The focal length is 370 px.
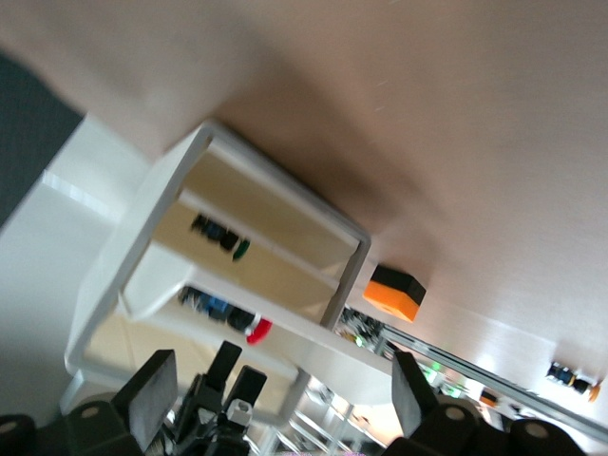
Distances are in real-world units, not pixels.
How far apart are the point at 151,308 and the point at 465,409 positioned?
0.23 meters

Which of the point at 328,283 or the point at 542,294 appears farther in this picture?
the point at 328,283

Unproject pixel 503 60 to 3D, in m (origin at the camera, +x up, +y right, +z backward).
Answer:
(0.083, 0.094, -0.176)

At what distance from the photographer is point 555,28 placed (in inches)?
5.97

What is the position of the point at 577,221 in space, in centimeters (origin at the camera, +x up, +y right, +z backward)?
(0.7, 19.5, -26.3)

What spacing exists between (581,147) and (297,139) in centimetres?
23.4

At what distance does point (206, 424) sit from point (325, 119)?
27.8 centimetres

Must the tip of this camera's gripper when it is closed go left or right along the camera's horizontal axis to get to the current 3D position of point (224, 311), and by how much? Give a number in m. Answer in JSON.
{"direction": "left", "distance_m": 0.057}

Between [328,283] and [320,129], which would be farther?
[328,283]

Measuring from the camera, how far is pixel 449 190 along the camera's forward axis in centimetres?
31.2

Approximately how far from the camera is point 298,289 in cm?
54.7

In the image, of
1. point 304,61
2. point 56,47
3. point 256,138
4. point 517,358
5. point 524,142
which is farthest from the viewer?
point 517,358

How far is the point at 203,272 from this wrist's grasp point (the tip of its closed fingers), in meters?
0.11

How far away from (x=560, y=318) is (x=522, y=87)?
394 millimetres

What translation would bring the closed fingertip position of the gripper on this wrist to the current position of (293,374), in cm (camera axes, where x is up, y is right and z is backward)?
(-12.7, -0.8, -32.3)

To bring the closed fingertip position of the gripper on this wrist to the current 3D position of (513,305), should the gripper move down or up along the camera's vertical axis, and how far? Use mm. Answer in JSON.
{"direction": "down", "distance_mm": 39}

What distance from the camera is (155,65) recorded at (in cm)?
36.7

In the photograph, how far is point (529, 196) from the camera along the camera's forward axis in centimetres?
26.3

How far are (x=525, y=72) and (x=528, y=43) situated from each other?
17mm

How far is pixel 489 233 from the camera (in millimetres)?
347

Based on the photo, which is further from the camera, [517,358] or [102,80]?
[517,358]

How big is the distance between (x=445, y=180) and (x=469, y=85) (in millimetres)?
111

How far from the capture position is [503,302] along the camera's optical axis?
1.688 feet

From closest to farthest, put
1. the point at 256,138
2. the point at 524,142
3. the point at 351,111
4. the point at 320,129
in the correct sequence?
the point at 524,142 < the point at 351,111 < the point at 320,129 < the point at 256,138

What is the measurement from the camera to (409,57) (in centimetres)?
20.2

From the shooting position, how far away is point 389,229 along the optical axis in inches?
18.52

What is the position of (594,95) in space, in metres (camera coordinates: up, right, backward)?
(0.063, 0.133, -0.170)
